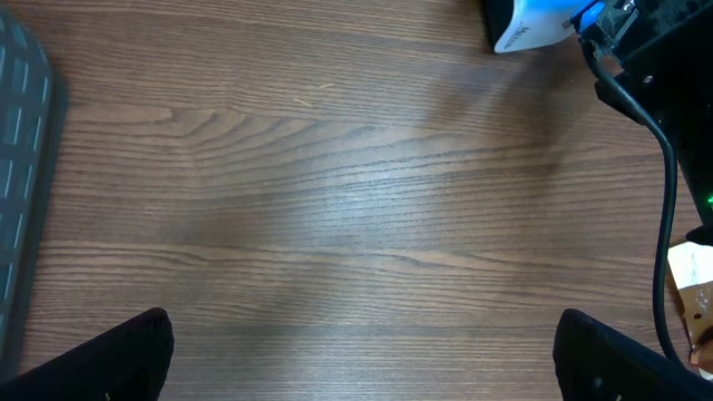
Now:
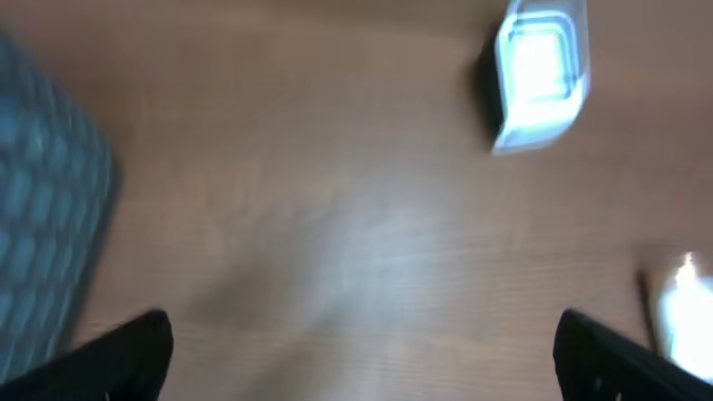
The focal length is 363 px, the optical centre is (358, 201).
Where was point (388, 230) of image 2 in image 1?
[375, 142]
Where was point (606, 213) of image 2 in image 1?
[608, 124]
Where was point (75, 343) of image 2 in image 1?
[40, 270]
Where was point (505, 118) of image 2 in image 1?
[513, 10]
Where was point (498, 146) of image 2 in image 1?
[501, 44]
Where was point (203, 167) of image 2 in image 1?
[161, 72]
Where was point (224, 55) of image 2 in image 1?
out of view
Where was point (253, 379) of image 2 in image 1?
[237, 299]
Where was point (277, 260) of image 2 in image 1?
[255, 177]
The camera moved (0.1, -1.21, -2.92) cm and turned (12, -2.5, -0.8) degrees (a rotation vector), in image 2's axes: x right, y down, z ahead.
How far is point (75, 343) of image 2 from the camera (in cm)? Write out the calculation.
Match in image 1: (40, 270)
Lens distortion: small
Corrected for the turn = (40, 270) rotated by (-12, 2.5, 0.8) degrees = (47, 344)
Shift in x = 47 - 75 = -28 px
Pixels from centre = 47 - 358 = -311 px
Depth = (focal length * move right - pixels from centre * move ahead) / shift = (363 * 0.1 - (-311) * (-2.92)) / (-28) = (36.3 - 908.12) / (-28) = -871.82 / (-28) = 31.1 cm
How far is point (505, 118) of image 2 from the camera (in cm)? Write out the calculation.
Match in image 1: (513, 10)
Lens distortion: small
Corrected for the turn = (513, 10) rotated by (-12, 2.5, 0.8) degrees = (521, 98)
Shift in y = 98 - 118 = -20 px
Pixels from centre = 98 - 201 = -103 px
Depth = (focal length * move down - pixels from centre * move ahead) / shift = (363 * (-1.21) - (-103) * (-2.92)) / (-20) = (-439.23 - 300.76) / (-20) = -739.99 / (-20) = 37.0 cm
